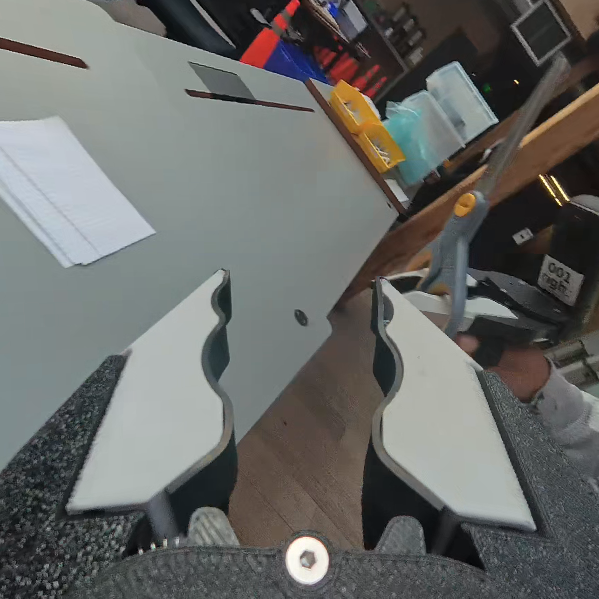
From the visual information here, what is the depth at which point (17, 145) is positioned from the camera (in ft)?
1.43

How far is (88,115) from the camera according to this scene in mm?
550

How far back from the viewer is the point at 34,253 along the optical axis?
383 mm

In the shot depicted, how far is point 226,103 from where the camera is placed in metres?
1.00

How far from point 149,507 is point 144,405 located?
2.4cm

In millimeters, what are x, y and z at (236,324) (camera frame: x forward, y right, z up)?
(547, -91, -39)

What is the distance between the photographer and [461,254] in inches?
10.38

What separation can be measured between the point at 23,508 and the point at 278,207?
842mm

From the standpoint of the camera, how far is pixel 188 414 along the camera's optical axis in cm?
7.7

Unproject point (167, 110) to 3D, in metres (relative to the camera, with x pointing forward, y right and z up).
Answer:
(0.718, -0.245, 0.350)

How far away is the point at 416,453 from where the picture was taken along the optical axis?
69mm

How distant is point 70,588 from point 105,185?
53.7 centimetres

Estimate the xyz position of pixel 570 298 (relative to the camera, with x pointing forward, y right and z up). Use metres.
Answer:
(0.302, 0.219, -0.001)

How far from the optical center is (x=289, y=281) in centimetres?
72.2

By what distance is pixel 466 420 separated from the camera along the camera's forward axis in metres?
0.08
